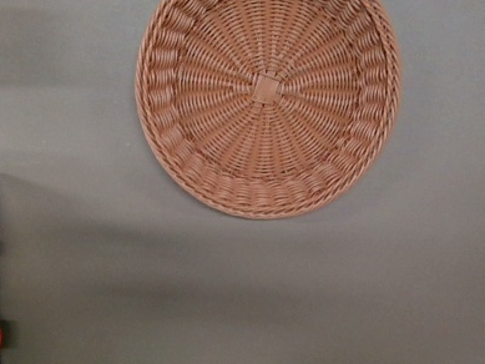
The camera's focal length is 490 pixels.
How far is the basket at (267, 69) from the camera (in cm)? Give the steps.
Real size ≈ 28.9 cm
Edge pixels: (151, 21), (385, 138)
Size in the image = sqrt((385 - 151)^2 + (138 - 21)^2) = 262 px
Depth = focal length * real size / size in the image = 490 * 28.9 / 262 = 54.0 cm
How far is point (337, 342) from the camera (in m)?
0.681
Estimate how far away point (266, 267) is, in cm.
65.0
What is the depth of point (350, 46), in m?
0.559
